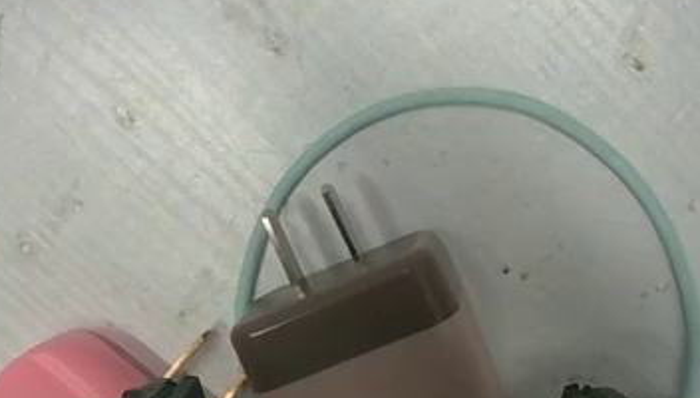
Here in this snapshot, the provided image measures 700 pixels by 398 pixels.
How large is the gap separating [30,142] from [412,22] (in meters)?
0.08

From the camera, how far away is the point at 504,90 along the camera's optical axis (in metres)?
0.17

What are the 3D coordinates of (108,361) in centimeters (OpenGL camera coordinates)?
(-4.9, -3.3, -17.7)

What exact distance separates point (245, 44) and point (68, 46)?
36 mm

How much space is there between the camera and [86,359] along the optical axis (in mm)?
175

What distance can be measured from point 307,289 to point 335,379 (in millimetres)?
19

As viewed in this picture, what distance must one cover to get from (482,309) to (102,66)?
3.57 inches

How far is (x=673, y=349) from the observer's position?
6.70 inches

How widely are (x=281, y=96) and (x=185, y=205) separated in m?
0.03

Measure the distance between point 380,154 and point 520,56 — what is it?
0.03 m

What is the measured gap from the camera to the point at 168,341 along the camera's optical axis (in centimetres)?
18.5

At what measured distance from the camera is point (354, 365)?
0.15 meters

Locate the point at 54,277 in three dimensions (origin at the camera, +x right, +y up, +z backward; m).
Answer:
(-0.063, -0.017, -0.186)

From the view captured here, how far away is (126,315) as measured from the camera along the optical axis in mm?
185

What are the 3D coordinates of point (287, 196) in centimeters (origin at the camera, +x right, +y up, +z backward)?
(-1.2, 0.0, -17.7)

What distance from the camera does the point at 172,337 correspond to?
0.18 m

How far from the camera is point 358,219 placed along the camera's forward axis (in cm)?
17.6

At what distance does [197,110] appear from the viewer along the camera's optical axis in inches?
6.99
